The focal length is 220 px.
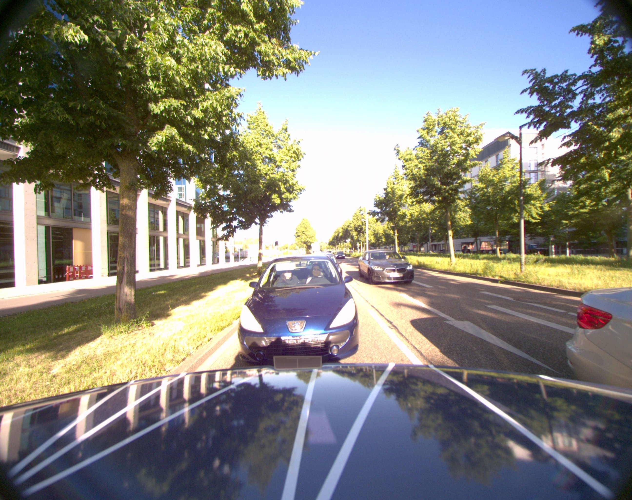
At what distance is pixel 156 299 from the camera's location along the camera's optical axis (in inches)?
317

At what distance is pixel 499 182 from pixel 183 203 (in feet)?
110

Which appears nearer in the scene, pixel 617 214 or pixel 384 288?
pixel 384 288

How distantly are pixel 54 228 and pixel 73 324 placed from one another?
13.8 meters

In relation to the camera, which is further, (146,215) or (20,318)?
(146,215)

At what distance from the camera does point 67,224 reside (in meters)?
14.5

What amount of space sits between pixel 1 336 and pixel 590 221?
4263 centimetres

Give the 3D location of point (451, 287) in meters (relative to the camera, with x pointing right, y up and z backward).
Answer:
(5.40, -1.41, -8.90)

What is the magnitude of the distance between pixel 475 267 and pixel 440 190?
5000 millimetres

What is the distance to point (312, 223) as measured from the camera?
6510 cm

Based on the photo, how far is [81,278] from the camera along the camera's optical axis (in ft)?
49.6

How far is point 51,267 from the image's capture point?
1494cm

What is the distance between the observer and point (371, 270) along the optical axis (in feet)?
31.9

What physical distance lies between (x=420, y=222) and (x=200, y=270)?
37350 millimetres

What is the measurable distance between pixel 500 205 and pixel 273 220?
2397 centimetres

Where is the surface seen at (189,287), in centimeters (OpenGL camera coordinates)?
(-612, -169, -1063)

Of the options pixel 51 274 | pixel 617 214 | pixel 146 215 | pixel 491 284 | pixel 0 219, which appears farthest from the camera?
pixel 617 214

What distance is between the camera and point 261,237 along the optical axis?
14.5 m

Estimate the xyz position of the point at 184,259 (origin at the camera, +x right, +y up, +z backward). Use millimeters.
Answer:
(-17854, -902, -29851)

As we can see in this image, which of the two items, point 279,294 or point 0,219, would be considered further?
point 0,219

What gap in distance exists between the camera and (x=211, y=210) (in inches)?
525

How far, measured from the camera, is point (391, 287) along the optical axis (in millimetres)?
9537

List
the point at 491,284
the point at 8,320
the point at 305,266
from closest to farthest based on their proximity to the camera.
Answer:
the point at 305,266, the point at 8,320, the point at 491,284
